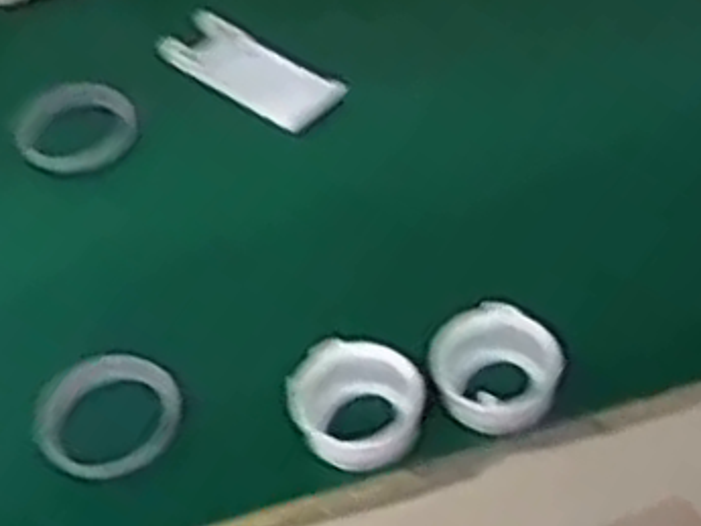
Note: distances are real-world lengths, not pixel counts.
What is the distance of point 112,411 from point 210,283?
0.198 meters

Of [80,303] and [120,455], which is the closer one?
[120,455]

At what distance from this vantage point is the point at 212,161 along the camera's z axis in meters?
0.796

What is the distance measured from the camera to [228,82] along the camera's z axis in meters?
0.760

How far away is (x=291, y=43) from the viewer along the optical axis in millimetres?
792

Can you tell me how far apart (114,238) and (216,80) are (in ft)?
0.380

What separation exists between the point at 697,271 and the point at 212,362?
29.7 centimetres

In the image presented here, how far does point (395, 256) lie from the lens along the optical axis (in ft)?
2.658

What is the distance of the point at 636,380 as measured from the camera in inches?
31.87

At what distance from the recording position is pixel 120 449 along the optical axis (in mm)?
615

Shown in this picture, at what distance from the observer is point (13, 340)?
80.9 cm

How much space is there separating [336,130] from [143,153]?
4.42 inches

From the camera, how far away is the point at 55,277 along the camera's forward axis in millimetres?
808

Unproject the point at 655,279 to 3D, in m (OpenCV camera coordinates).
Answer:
(0.185, 0.010, 0.794)

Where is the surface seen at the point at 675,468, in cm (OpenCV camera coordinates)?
(13.8, 8.8, 55.8)

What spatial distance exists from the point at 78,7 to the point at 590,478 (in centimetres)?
43.5

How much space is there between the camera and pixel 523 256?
0.806 m

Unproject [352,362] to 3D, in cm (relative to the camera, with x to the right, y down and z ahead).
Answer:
(0.2, 4.4, 59.9)

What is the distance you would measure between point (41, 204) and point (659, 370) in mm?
383
